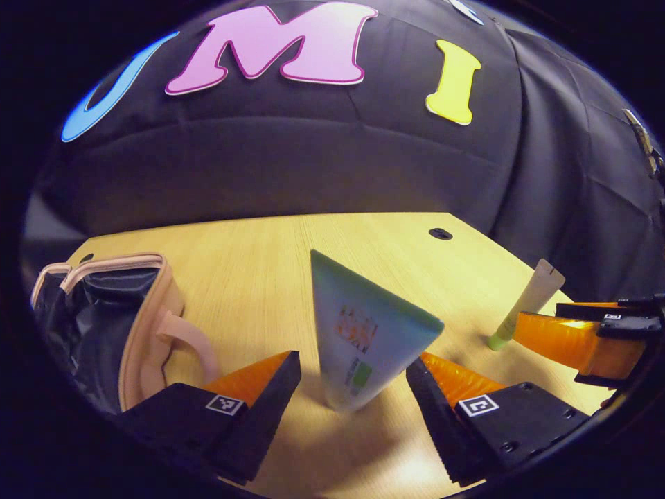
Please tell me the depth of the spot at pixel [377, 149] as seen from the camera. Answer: Around 0.408m
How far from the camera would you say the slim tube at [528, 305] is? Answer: Around 0.141m
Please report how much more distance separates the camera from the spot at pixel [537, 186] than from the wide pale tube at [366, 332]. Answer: Around 0.363m
